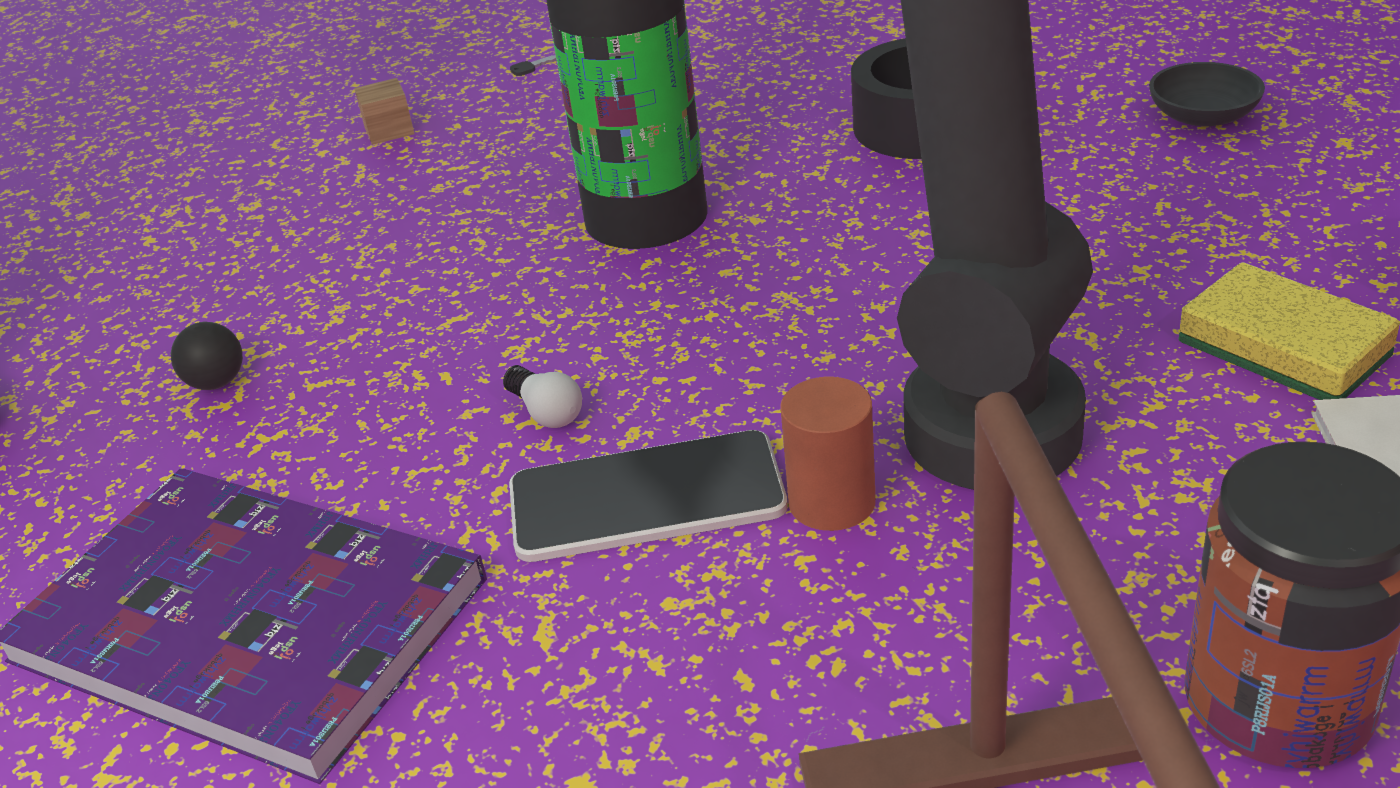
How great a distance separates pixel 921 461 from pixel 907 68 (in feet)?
1.439

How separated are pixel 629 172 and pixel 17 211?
1.696ft

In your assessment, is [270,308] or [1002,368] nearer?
[1002,368]

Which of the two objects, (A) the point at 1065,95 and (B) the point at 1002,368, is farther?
(A) the point at 1065,95

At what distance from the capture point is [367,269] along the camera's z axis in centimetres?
102.3

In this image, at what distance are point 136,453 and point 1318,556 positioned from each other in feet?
2.161

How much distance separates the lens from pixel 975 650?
59.1 cm

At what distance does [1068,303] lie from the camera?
739 millimetres

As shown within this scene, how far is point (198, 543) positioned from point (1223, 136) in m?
0.744

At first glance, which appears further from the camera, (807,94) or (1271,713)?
(807,94)

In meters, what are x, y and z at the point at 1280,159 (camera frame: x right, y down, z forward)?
(0.402, -0.162, 1.017)

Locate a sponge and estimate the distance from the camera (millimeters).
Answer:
(1289, 332), 820 millimeters

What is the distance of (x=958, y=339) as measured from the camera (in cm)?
73.1

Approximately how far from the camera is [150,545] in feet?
2.568

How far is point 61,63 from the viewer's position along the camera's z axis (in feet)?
4.524

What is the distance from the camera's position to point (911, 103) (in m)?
1.043

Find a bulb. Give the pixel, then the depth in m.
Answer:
(545,395), 0.837 m

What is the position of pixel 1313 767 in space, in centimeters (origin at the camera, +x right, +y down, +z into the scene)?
(25.6, 15.6, 61.3)

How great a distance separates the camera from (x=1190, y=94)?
3.591ft
